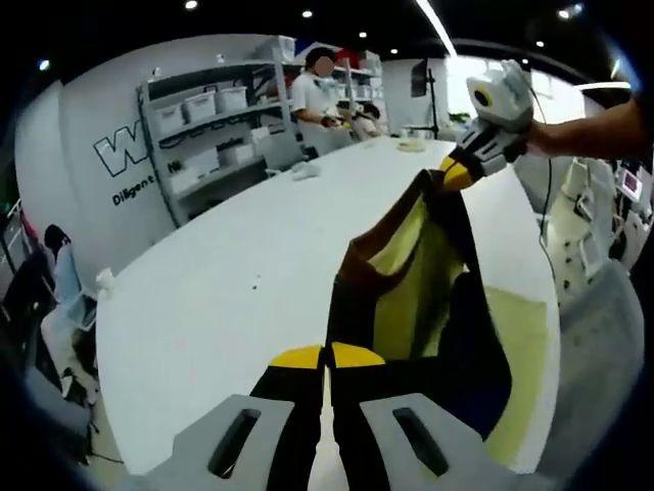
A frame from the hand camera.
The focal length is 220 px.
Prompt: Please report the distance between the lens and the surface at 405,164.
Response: 989mm

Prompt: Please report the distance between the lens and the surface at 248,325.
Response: 338mm

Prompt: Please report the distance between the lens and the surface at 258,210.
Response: 738mm

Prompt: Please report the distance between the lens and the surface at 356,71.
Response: 2812mm

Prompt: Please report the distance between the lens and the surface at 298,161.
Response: 2183mm

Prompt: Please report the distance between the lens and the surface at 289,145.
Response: 2109mm

